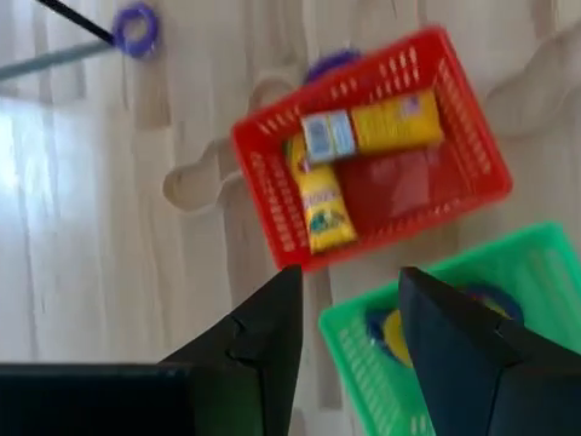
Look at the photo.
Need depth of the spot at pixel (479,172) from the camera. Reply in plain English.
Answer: The camera's distance to the spot at pixel (479,172) comes out to 24.4 centimetres.
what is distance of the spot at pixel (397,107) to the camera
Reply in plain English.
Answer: From the lens, the spot at pixel (397,107) is about 26.7 centimetres away.
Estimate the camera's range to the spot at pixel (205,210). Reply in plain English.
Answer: The depth of the spot at pixel (205,210) is 34.1 centimetres.
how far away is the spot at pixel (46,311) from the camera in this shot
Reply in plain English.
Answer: The estimated depth of the spot at pixel (46,311) from the camera is 40.4 centimetres.
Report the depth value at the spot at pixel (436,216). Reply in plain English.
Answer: The range from the camera to the spot at pixel (436,216) is 23.5 centimetres.
